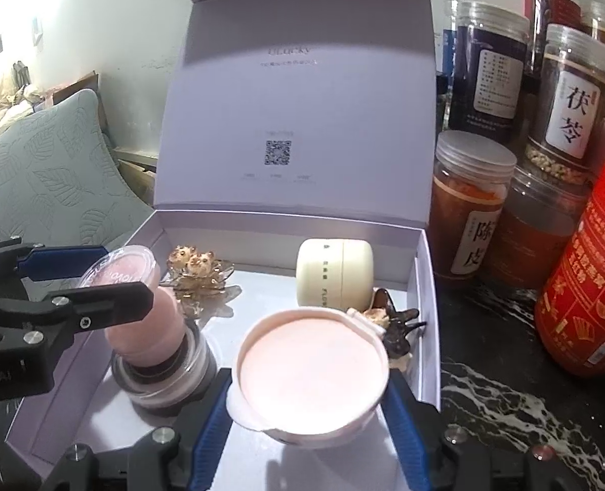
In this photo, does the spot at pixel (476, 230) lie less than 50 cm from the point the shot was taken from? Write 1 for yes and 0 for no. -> 1
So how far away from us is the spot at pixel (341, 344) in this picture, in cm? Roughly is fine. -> 12 cm.
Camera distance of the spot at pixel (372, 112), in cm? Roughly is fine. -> 21 cm.
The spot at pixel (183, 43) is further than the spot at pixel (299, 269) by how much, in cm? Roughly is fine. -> 4 cm.
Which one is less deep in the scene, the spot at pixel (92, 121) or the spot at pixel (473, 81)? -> The spot at pixel (473, 81).
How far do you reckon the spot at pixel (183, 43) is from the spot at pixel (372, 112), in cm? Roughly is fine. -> 19 cm.
